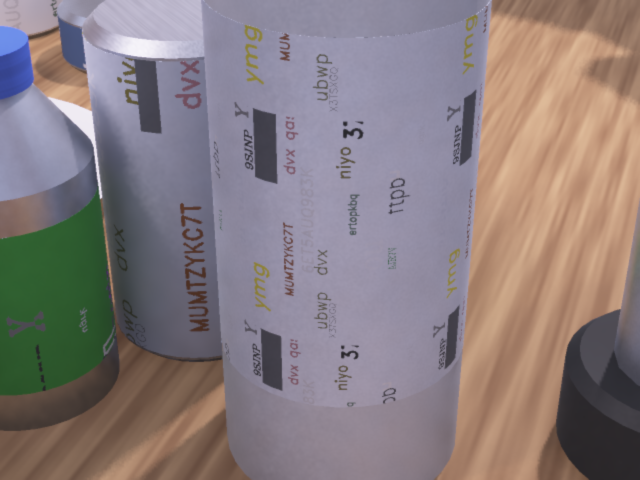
Between the point at (552, 373) and the point at (84, 171), the one more in the foreground is the point at (84, 171).
The point at (260, 385) lies at a distance from the point at (500, 57) of about 0.390 metres.
When the point at (260, 385) and the point at (500, 57) are compared by camera distance, the farther is the point at (500, 57).
The point at (239, 399) lies at roughly 0.326 metres from the camera.
The point at (99, 15) is farther from the camera than the point at (244, 218) by 0.060 metres.
